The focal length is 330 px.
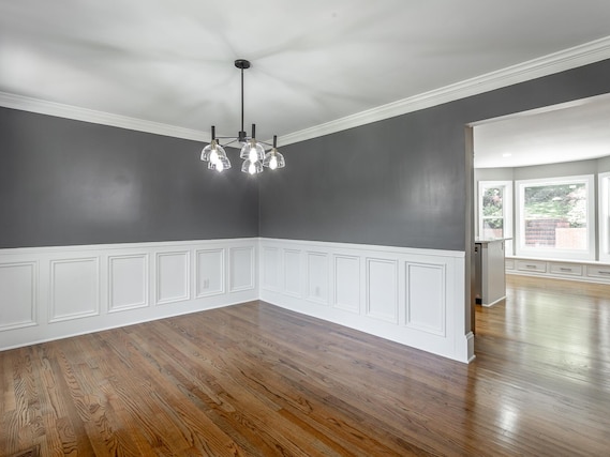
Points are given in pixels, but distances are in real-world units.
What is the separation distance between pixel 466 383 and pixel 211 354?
2.29m

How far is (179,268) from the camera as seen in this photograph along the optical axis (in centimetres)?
465

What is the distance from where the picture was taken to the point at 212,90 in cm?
321

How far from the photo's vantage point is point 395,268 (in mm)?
3586

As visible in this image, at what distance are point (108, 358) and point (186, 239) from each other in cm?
186

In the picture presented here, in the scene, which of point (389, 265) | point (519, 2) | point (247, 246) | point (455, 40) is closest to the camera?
point (519, 2)

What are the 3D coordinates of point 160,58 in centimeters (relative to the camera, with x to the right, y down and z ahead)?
(-111, -131, 258)

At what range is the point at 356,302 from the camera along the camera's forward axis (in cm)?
399

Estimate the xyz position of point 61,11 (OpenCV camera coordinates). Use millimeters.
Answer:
(-1449, -1298, 2014)

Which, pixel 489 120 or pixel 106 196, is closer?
pixel 489 120

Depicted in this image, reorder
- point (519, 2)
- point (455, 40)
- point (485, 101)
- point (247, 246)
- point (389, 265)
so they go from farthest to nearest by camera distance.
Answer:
point (247, 246)
point (389, 265)
point (485, 101)
point (455, 40)
point (519, 2)

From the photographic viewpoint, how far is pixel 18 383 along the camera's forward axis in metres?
2.74

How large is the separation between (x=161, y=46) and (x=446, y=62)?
217 cm

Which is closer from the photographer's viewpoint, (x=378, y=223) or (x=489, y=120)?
(x=489, y=120)

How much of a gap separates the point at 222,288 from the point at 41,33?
359 centimetres

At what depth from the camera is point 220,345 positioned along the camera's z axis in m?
3.49

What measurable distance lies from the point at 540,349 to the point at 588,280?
15.4 feet

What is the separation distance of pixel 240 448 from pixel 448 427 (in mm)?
1288

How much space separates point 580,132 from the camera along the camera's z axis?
15.0ft

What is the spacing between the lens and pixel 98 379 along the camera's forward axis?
2.79 metres

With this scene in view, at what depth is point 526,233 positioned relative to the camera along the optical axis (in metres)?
7.64

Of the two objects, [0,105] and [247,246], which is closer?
[0,105]

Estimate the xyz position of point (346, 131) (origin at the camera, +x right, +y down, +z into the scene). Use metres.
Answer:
(0.52, -1.21, 4.09)
